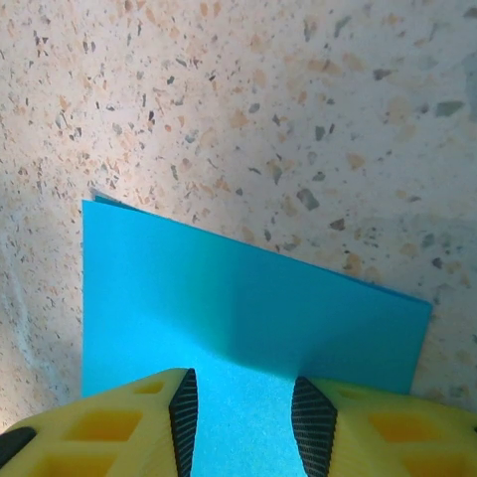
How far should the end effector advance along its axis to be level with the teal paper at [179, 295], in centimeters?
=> 2.0 centimeters.
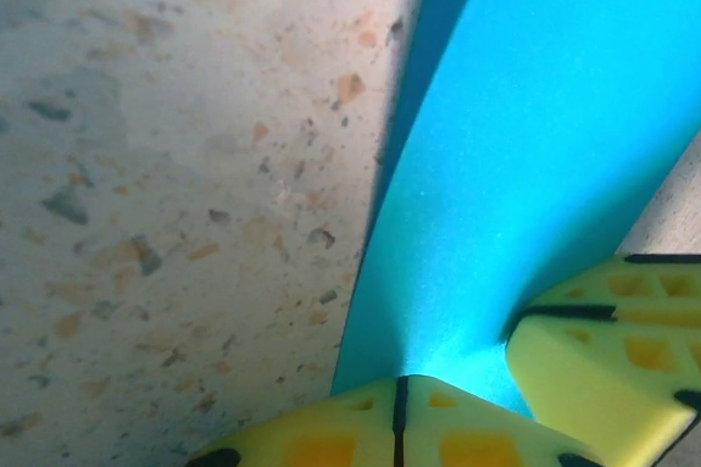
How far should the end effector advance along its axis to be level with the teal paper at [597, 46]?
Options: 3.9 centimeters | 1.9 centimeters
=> 1.9 centimeters
